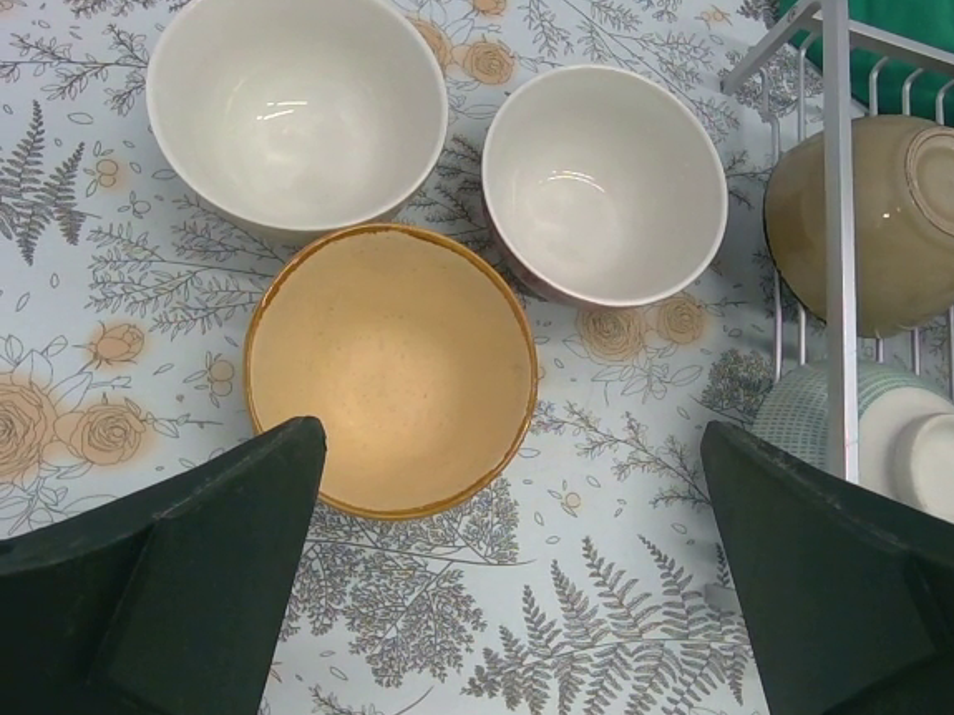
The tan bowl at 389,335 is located 16.4 cm from the end effector's fingertips.
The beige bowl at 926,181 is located 24.0 cm from the end effector's fingertips.
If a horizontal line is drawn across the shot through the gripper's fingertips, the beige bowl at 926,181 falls above it.
